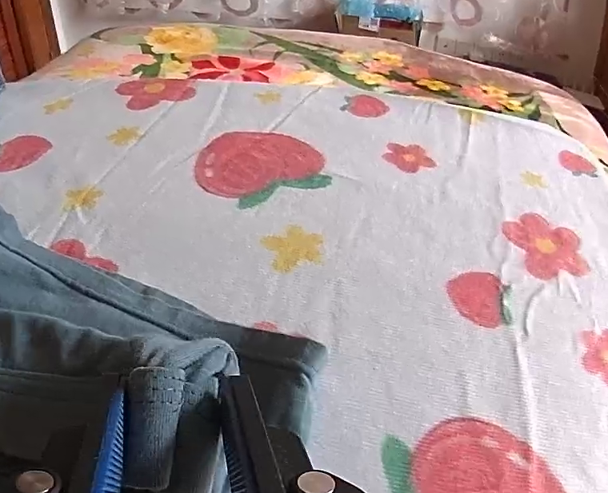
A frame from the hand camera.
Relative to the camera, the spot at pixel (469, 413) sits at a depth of 6.3 inches.
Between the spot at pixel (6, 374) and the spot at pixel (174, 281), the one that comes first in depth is the spot at pixel (6, 374).
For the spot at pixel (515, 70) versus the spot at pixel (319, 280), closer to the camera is the spot at pixel (319, 280).
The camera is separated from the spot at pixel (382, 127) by 12.1 inches.
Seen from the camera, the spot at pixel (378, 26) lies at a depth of 63.2 inches.
